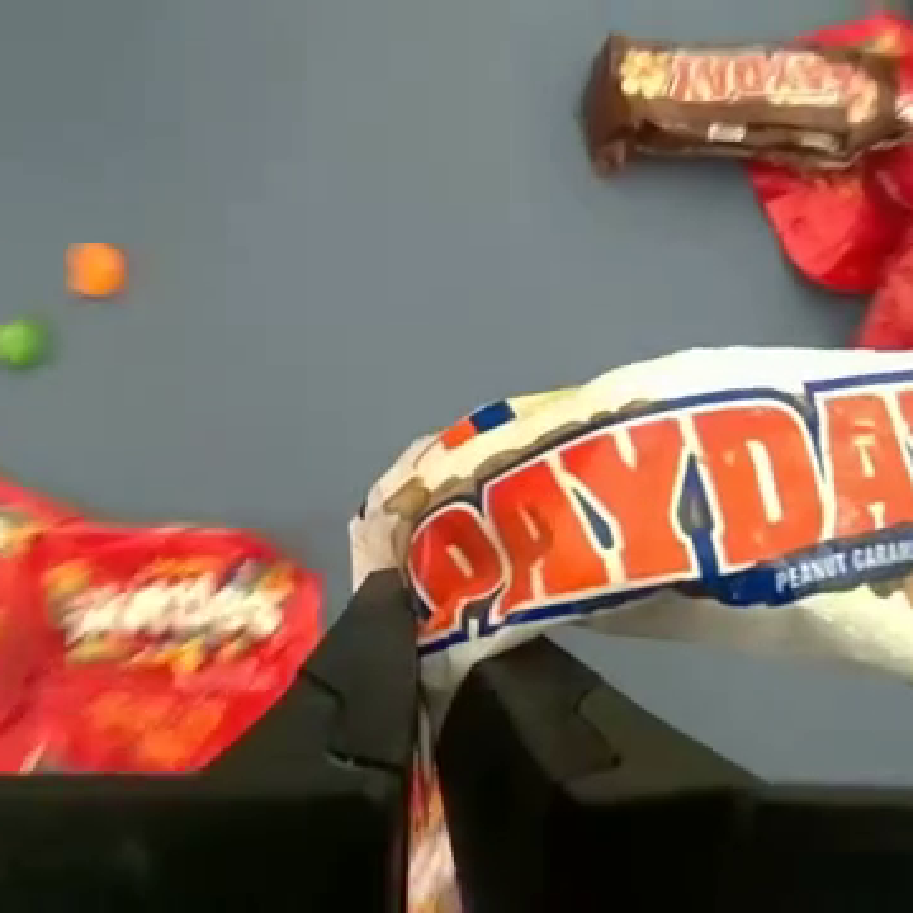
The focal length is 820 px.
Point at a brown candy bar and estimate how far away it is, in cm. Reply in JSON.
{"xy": [789, 102], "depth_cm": 23.4}
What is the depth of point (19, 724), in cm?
21.3
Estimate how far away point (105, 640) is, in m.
0.204
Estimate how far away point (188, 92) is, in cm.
25.6
